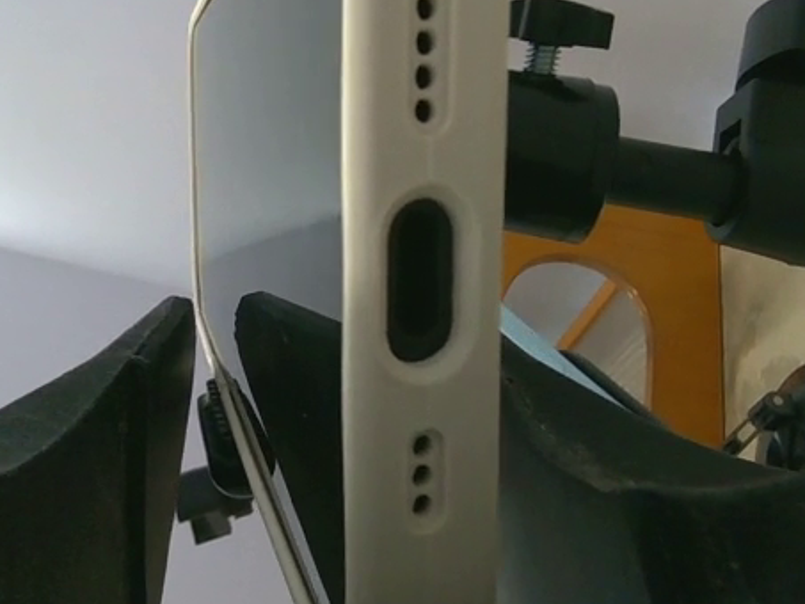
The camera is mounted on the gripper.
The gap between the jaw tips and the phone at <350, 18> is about 4.1 inches.
